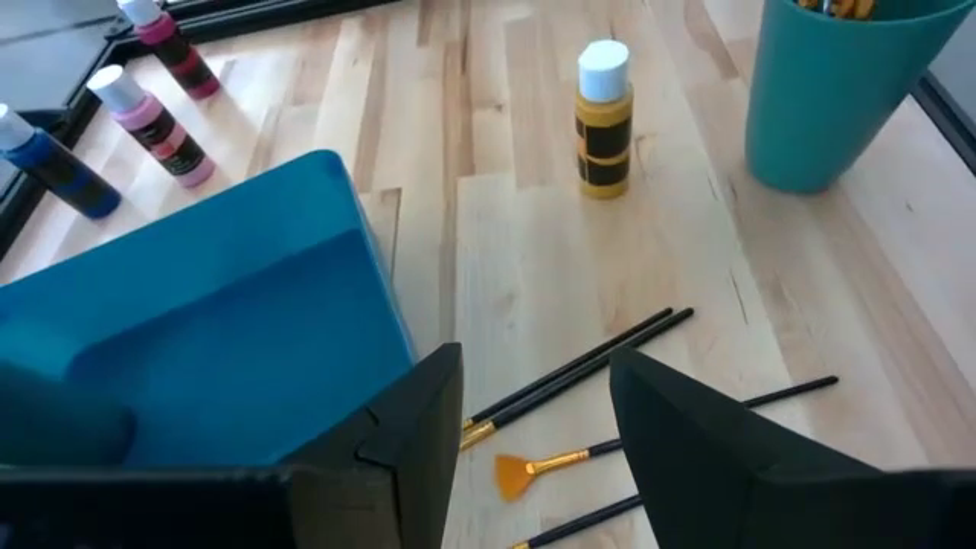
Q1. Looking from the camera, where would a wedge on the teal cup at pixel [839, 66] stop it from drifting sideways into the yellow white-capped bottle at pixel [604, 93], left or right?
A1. left

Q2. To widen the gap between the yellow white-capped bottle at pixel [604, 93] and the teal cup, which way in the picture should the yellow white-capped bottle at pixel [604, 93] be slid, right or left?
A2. left

